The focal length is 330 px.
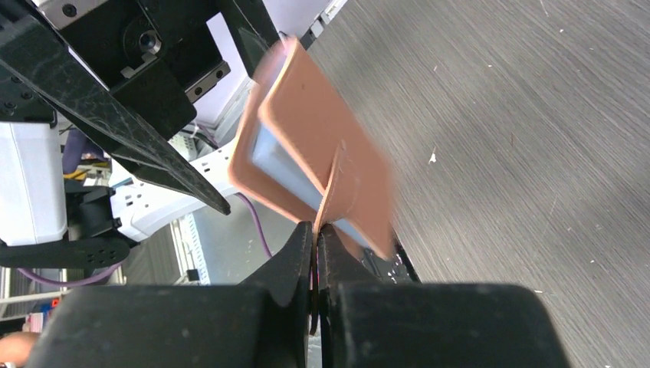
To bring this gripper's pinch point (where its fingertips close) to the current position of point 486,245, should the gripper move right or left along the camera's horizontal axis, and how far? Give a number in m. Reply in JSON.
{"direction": "right", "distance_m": 0.194}

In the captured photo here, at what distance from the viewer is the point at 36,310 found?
295.0 centimetres

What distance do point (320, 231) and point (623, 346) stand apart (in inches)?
13.63

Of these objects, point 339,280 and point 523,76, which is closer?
point 339,280

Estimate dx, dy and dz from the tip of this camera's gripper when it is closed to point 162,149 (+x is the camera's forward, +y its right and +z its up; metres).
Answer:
(0.021, -0.079, 0.038)

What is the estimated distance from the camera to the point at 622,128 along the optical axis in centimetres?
31.0

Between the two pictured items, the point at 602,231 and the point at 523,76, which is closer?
the point at 602,231

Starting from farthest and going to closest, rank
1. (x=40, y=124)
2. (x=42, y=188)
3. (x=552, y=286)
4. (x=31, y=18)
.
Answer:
(x=552, y=286) > (x=42, y=188) > (x=40, y=124) > (x=31, y=18)

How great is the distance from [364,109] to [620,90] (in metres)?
0.297

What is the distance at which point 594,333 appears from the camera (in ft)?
1.020

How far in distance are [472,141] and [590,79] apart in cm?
12.4

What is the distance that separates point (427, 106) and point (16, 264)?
0.510 metres

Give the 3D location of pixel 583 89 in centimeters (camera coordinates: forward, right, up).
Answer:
(33.1, 26.5, 10.0)

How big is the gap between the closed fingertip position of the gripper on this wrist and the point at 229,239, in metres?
0.618

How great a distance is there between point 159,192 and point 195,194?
269 mm

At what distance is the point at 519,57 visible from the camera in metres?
0.372

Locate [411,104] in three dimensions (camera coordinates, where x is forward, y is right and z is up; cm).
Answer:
(45.9, 12.5, 11.6)

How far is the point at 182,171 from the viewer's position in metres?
0.175

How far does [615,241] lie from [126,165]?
41.2 centimetres

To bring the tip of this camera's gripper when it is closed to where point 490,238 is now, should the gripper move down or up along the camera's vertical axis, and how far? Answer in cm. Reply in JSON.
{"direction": "down", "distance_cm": 3.9}

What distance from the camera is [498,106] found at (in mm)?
384

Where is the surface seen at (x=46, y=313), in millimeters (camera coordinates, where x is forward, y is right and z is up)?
(2893, -2422, -1103)

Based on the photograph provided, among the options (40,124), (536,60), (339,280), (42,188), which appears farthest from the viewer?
(536,60)

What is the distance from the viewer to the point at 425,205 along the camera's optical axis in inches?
17.12

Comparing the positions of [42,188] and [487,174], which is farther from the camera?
[487,174]

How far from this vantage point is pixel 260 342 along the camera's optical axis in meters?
0.037

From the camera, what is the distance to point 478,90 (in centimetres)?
40.0
